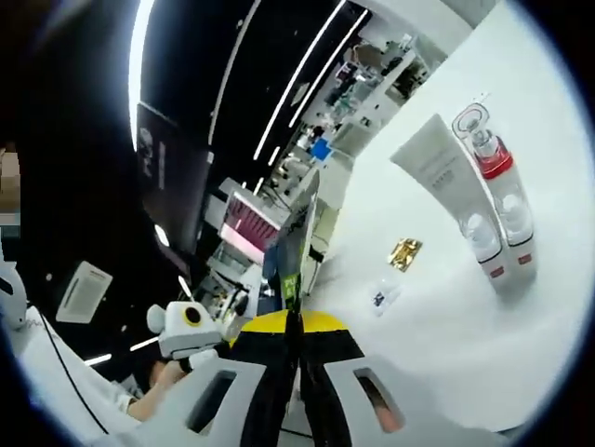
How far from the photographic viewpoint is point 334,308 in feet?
1.435

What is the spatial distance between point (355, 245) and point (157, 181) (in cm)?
69.2

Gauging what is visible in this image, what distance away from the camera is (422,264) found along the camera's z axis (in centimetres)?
27.1

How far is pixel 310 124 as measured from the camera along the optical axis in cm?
566.6

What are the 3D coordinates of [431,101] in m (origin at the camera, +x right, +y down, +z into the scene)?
(0.519, -0.461, 0.496)

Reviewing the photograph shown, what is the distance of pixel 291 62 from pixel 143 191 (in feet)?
14.820

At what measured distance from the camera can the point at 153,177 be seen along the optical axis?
561mm

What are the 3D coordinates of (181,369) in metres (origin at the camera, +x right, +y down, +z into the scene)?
(-0.121, 0.156, 0.144)

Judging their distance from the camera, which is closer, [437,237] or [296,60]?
[437,237]

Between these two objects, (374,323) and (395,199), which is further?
(395,199)

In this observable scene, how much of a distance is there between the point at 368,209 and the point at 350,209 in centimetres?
15.1

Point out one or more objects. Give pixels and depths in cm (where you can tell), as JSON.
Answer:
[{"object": "pouch", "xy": [296, 244]}, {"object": "white tube", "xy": [430, 160], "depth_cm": 12.9}, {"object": "white table", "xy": [446, 317], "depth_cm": 17.4}, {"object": "sachet", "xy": [404, 251], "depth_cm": 33.0}, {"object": "red-collared pump bottle", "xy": [490, 163]}, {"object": "packet", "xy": [381, 296], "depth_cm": 31.8}]

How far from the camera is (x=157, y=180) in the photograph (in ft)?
1.841

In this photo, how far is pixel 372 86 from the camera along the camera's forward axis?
334.8cm

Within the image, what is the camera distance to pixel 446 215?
10.51 inches

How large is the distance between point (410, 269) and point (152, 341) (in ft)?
18.113

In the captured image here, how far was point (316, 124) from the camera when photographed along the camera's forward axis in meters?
5.615

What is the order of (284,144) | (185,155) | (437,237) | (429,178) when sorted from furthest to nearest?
1. (284,144)
2. (185,155)
3. (437,237)
4. (429,178)
